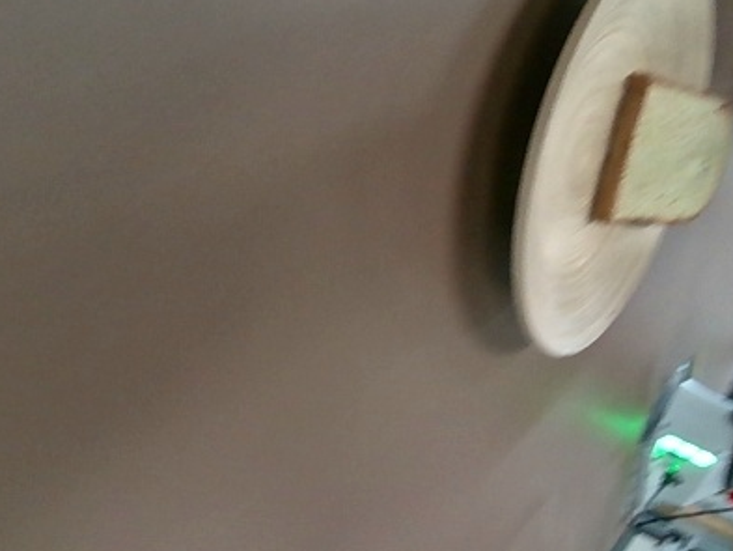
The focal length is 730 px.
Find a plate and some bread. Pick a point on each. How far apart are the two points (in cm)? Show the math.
Plate: at (582, 264), depth ≈ 58.1 cm
Bread: at (666, 150), depth ≈ 58.7 cm
Offset across the image ≈ 11.8 cm
Depth offset = 58.7 - 58.1 = 0.6 cm
Total distance = √(offset across the image² + depth offset²) = √(11.8² + 0.6²) = 11.8 cm
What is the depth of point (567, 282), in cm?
56.0
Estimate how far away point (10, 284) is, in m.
0.25
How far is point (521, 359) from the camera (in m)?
0.62
